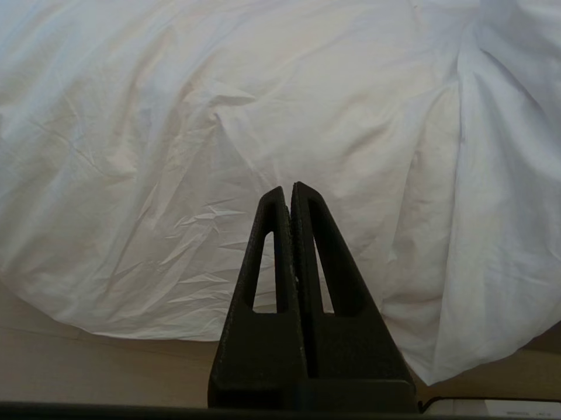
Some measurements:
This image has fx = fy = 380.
Comparing the spot at (547,389) with the spot at (402,158), the nearer to the camera is the spot at (402,158).
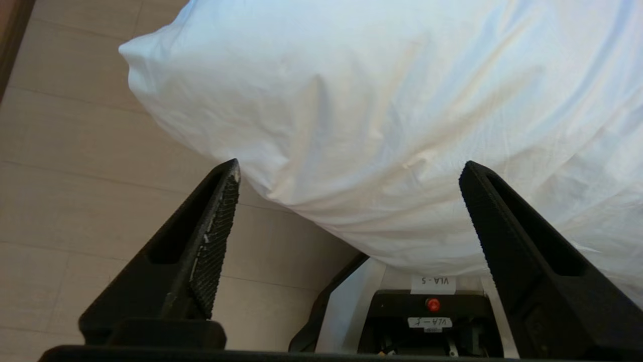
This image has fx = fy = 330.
Comparing the spot at (610,33) with the spot at (21,324), the nearer to the camera is the spot at (610,33).
